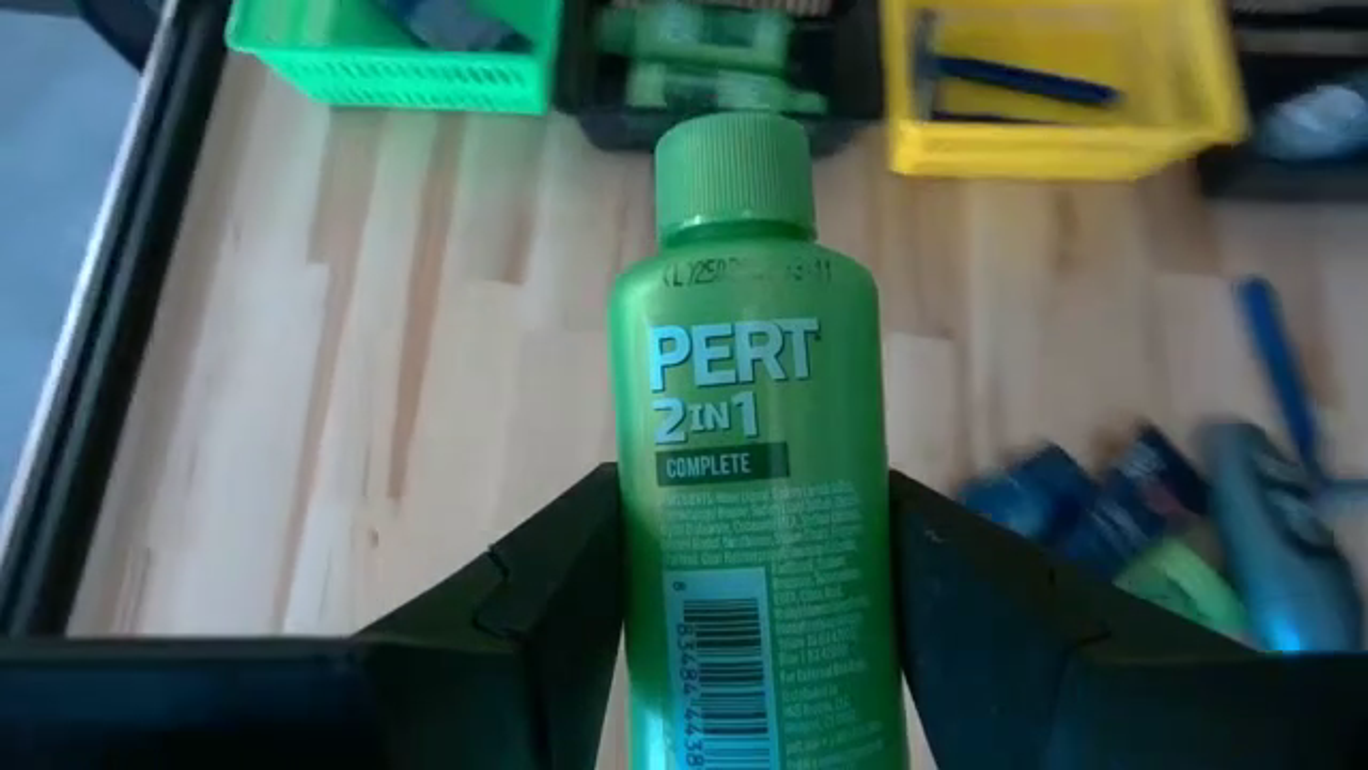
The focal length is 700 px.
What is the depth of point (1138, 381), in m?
0.336
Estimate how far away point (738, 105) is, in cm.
34.3
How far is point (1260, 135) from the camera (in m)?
0.336
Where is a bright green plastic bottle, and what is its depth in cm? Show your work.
Position in the image: (744, 448)
Endpoints: (620, 450), (880, 437)
Apparent span = √((880 - 620)² + (450 - 437)²) = 260 px
True span ≈ 3.4 cm
Distance = focal length · true span / apparent span = 700 · 3.4 / 260 = 9.2 cm
